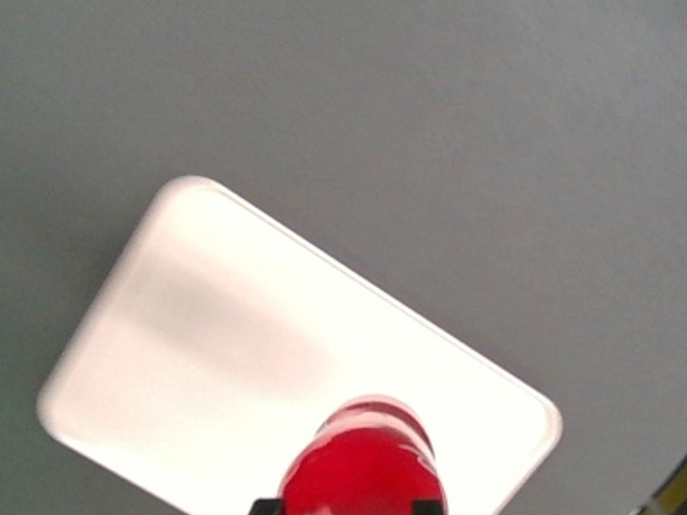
Tell me the distance between the camera and the flat cream-white rectangular tray at 215,356. Give it in mm. Reply in plain English. -> Estimated at 559 mm.
Distance, the flat cream-white rectangular tray at 215,356 to the spot at 292,373, in mm? Reply in plain English. -> I'd say 63 mm.
What distance separates the spot at 352,308 from the camera, in mm? Reply in plain English. -> 548 mm.
Give me the range from the camera to the spot at 268,96. Give it in mm. Reply in plain English. -> 512 mm, roughly.
Measure the straight-line distance from the spot at 290,281 to the spot at 252,400. Give it in mm. Reply in plain English. -> About 108 mm apart.
What distance is the spot at 77,483 from the camera at, in mm? Reply in plain English. -> 590 mm.
Could you check if the spot at 252,400 is closer to the camera than 270 mm? (Y/N) -> N
